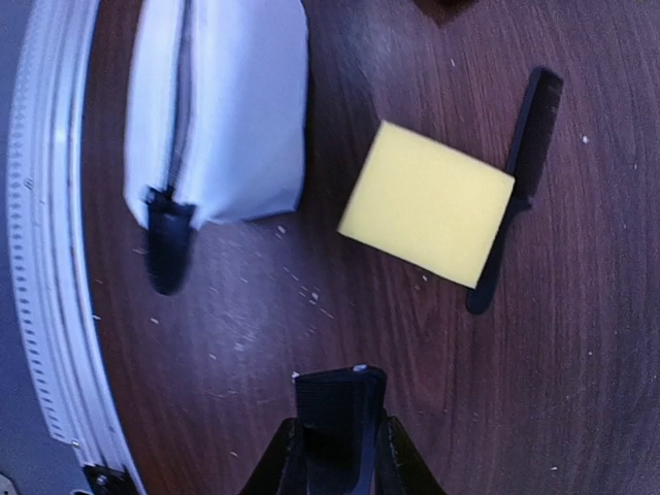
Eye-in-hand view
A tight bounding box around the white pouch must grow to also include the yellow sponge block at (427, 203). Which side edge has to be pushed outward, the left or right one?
right
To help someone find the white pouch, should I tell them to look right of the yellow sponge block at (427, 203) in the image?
no
